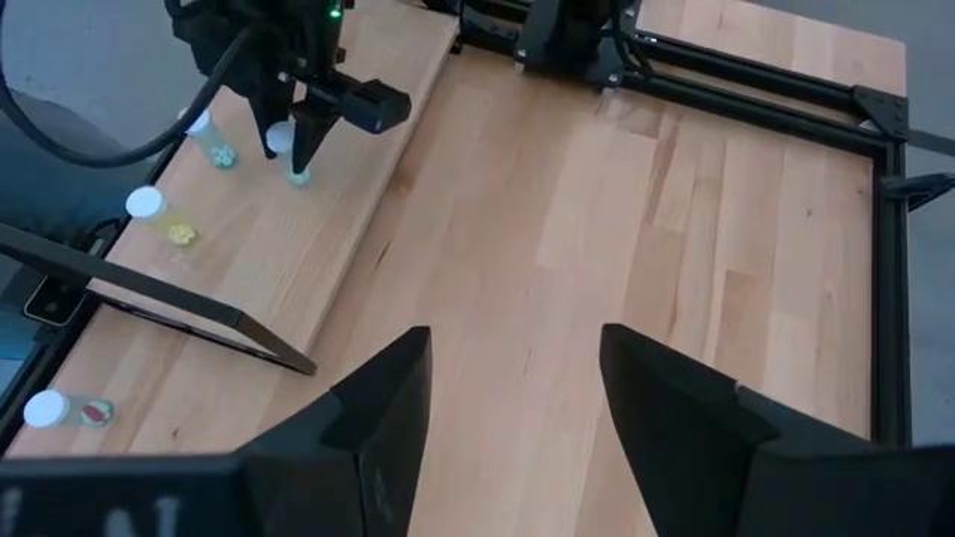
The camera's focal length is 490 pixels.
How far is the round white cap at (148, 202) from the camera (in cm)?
37.4
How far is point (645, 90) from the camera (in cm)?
56.2
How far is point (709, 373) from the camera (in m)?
0.081
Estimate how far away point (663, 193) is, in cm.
51.9
